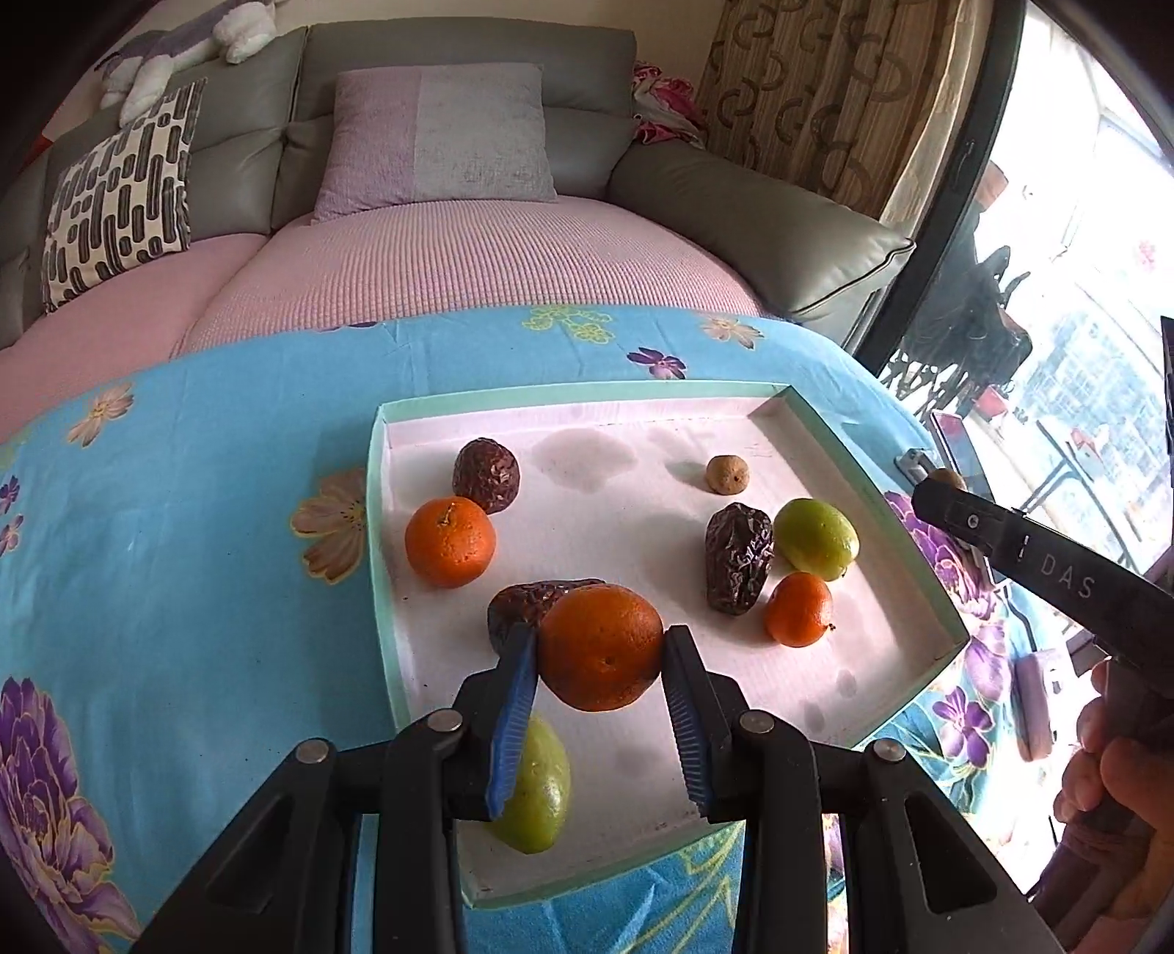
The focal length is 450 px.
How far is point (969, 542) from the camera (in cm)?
13.2
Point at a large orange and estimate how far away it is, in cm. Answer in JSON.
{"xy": [601, 641], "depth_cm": 10.9}
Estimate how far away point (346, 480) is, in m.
0.216
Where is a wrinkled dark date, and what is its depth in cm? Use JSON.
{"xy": [739, 538], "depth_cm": 20.3}
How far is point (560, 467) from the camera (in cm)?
24.7
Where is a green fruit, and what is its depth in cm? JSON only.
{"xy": [817, 538], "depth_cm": 21.1}
